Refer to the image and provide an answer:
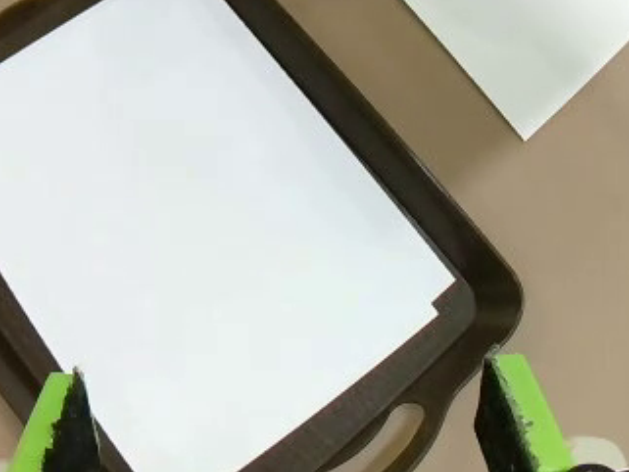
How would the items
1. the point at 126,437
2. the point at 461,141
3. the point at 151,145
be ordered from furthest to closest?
1. the point at 461,141
2. the point at 151,145
3. the point at 126,437

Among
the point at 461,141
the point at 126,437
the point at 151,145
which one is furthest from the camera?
the point at 461,141

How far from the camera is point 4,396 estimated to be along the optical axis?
368 millimetres

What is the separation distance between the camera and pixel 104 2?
45.0 centimetres

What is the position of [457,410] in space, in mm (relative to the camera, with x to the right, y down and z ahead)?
(95, 116, 453)

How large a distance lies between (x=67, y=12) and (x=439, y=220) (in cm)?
28.9

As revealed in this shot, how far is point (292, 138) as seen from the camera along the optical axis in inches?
18.14

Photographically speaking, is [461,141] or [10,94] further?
[461,141]

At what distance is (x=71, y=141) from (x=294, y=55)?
0.159m

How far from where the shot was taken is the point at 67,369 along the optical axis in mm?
399

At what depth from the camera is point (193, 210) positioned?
43.6cm

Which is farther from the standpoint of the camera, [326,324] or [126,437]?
[326,324]

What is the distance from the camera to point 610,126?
1.728 feet

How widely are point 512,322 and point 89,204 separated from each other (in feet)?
0.922

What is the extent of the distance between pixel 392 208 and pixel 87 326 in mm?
210

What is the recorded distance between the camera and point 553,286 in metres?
0.486

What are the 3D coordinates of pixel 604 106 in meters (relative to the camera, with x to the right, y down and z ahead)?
(0.235, -0.100, 0.530)

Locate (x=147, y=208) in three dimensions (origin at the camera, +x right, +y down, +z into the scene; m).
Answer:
(-0.103, -0.017, 0.429)

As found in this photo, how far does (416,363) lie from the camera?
449 mm

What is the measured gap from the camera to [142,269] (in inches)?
16.59

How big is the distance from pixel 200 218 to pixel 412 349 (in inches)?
6.27

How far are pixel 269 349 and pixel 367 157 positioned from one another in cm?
14.2

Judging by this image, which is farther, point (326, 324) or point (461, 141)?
point (461, 141)
